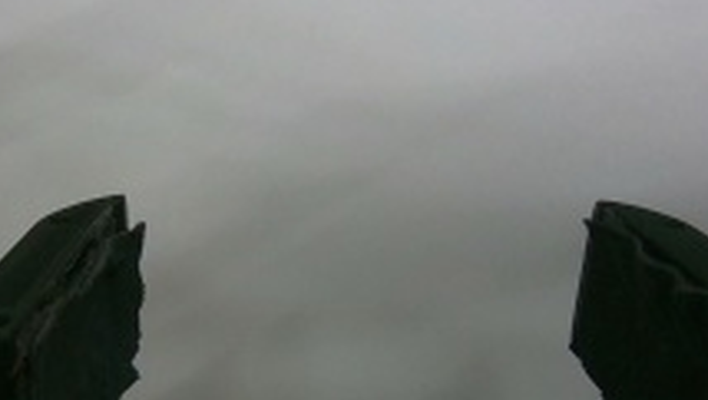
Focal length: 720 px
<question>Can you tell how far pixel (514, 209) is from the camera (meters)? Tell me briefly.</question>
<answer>0.256m.</answer>
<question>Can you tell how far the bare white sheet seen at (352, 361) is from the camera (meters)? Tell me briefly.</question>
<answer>0.203m.</answer>
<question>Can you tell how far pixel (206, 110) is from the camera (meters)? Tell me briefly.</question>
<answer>0.290m.</answer>
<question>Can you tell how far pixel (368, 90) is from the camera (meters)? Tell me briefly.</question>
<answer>0.306m.</answer>
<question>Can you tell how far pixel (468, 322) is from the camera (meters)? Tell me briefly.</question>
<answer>0.217m.</answer>
